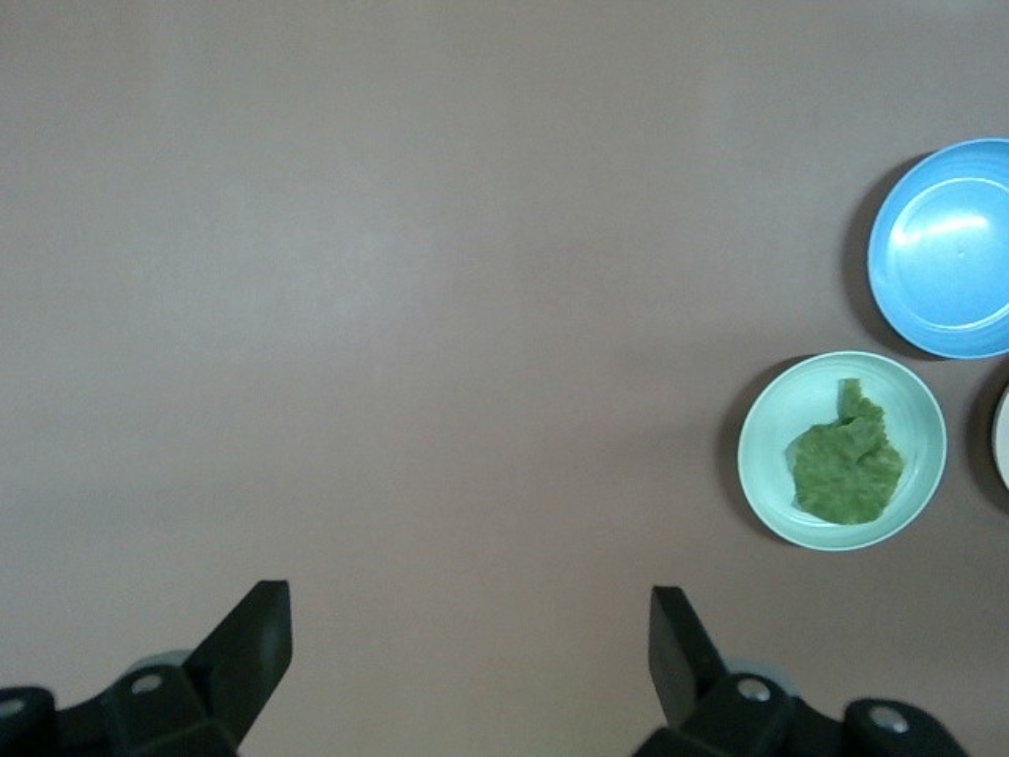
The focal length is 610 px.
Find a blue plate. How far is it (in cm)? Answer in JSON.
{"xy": [940, 229], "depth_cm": 57.4}
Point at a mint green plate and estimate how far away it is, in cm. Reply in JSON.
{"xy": [800, 398], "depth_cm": 60.0}
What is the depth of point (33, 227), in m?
0.608
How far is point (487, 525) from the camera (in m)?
0.636
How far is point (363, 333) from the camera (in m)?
0.612
